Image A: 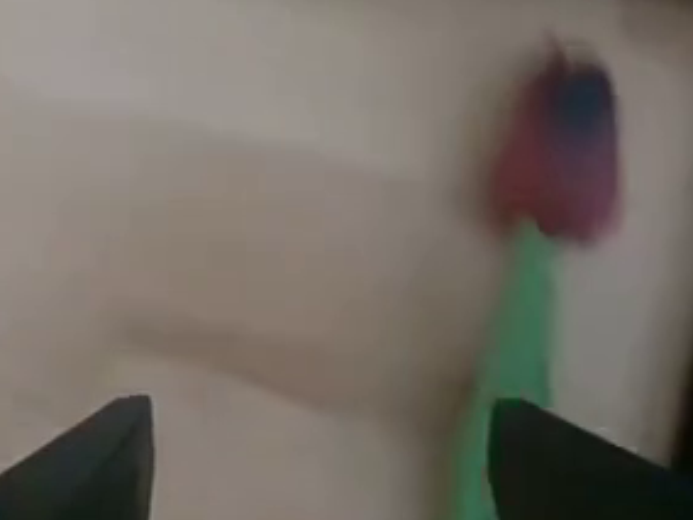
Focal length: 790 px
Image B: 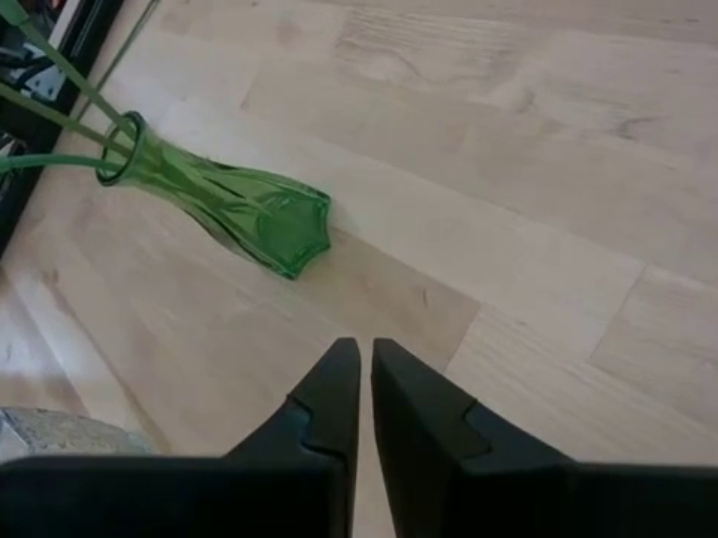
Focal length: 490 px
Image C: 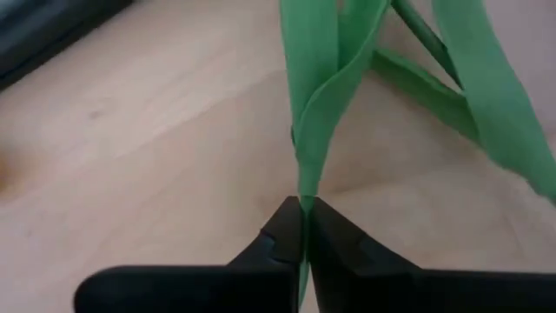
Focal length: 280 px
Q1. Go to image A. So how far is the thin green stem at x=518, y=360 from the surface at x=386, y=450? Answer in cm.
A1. 4.3 cm

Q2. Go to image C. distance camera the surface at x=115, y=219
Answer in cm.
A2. 15.1 cm

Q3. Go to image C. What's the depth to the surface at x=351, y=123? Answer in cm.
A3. 12.3 cm

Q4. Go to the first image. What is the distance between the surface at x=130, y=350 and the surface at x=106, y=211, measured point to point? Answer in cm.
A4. 3.7 cm

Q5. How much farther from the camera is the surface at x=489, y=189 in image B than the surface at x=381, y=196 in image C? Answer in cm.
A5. 12.6 cm

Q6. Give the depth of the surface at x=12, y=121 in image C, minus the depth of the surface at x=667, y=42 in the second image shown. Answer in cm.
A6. -6.4 cm

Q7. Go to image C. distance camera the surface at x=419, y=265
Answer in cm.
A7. 12.3 cm

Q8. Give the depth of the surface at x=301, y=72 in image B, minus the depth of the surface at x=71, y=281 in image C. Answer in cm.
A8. 18.9 cm

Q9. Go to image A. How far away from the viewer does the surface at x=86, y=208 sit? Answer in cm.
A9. 19.8 cm

